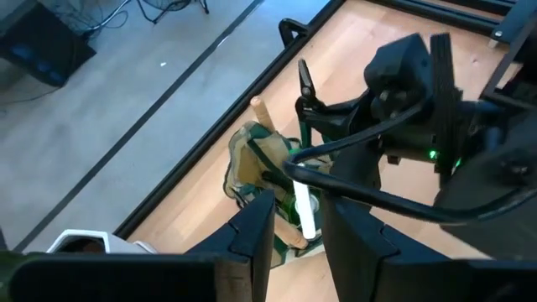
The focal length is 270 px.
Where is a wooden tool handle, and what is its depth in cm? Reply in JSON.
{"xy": [258, 104], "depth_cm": 34.7}
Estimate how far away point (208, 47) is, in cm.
200.9
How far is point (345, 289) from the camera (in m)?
0.079
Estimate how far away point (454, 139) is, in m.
0.197
